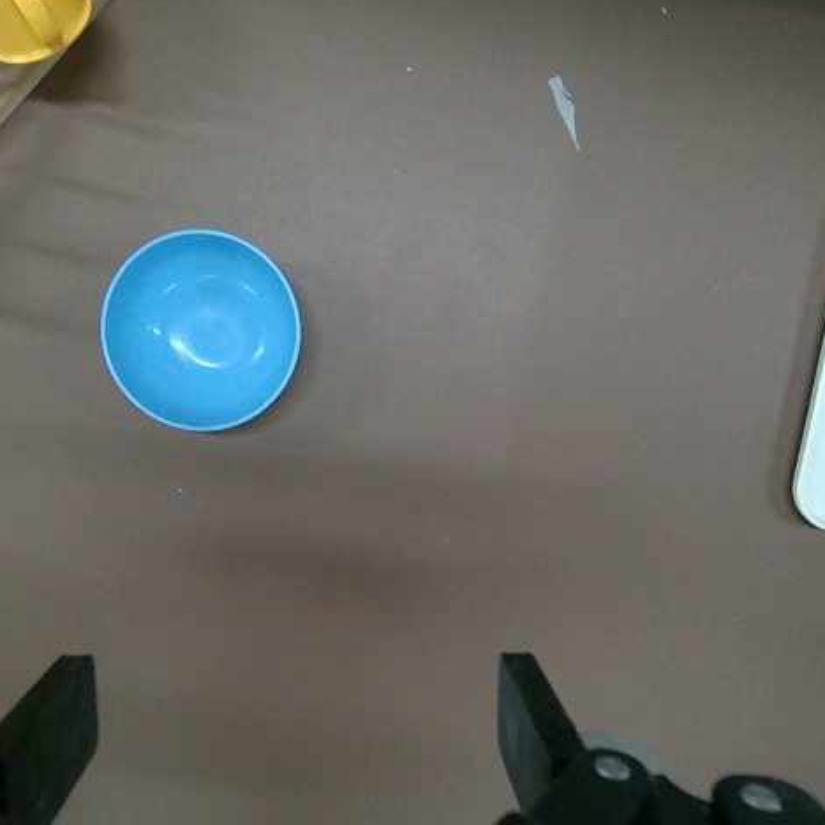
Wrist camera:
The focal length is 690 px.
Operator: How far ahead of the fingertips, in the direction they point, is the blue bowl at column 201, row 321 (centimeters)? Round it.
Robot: About 34 cm, forward only.
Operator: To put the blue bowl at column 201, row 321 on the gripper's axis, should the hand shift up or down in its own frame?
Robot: It's up.
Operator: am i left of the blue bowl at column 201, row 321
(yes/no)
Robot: no
